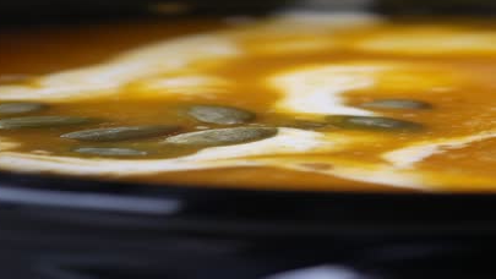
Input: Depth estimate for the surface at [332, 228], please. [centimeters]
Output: 13.2 cm
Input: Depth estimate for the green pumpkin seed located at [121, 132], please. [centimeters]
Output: 18.1 cm
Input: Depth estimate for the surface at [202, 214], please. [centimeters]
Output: 13.2 cm
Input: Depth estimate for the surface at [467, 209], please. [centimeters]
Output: 13.1 cm
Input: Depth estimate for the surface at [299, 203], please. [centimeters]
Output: 13.2 cm
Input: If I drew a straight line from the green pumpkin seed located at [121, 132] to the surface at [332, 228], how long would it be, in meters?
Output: 0.054 m
